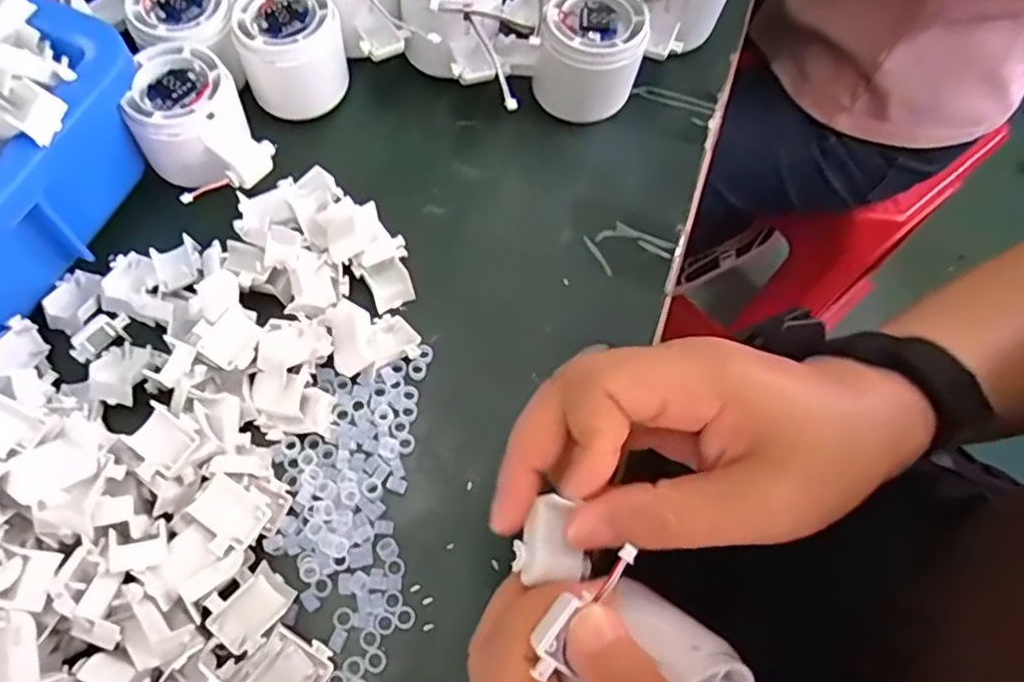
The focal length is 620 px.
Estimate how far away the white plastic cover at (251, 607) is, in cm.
25.8
